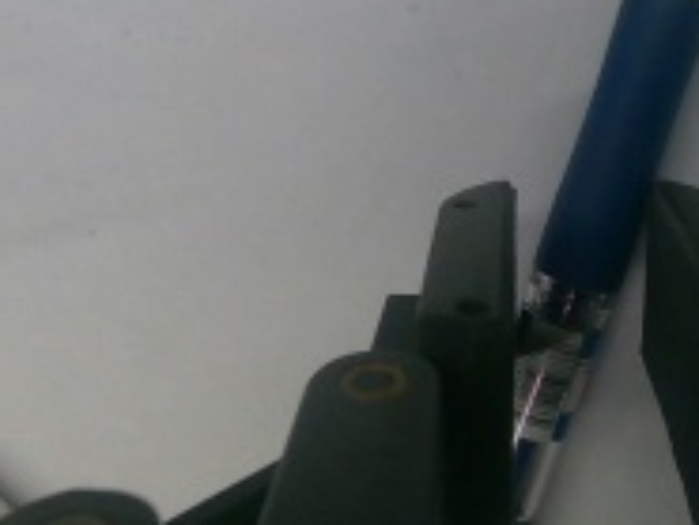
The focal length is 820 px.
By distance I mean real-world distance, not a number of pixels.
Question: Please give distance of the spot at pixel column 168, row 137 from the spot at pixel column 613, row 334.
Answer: 7.3 centimeters

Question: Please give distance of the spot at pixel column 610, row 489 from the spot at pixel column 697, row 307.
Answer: 5.2 centimeters

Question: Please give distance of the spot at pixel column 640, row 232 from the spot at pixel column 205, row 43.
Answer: 6.9 centimeters

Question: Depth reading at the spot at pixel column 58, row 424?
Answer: 15.1 centimeters

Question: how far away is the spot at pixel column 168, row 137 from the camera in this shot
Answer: 13.0 centimeters

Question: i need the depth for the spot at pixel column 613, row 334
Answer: 10.9 centimeters

